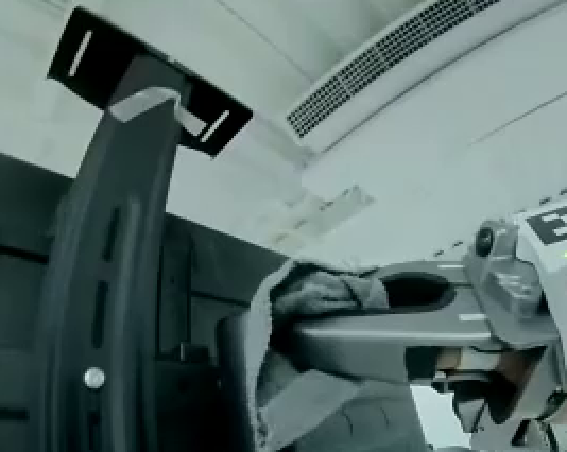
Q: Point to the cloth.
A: (x=291, y=317)
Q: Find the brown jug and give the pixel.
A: I'd need a view that shows the brown jug, and this one doesn't.
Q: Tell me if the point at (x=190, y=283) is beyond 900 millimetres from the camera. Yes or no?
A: No
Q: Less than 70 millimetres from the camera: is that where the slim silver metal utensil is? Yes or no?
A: No slim silver metal utensil in view, so I can't say.
